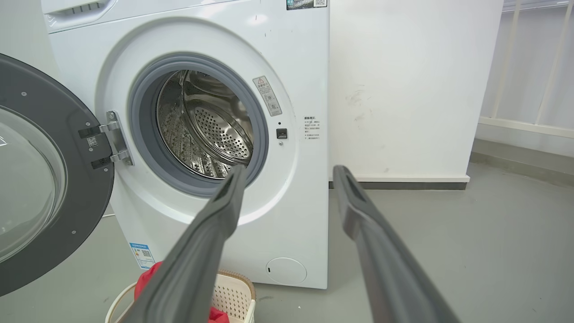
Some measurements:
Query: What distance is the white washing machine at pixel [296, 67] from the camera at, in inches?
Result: Roughly 16 inches.
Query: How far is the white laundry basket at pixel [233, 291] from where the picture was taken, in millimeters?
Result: Roughly 560 millimeters.
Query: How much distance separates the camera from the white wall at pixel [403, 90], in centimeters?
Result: Roughly 93 centimeters.
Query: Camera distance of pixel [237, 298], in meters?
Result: Roughly 0.56 meters.
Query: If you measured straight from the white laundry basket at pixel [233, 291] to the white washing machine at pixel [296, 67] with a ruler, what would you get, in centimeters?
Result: Roughly 55 centimeters.
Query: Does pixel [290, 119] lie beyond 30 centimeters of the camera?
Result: Yes.
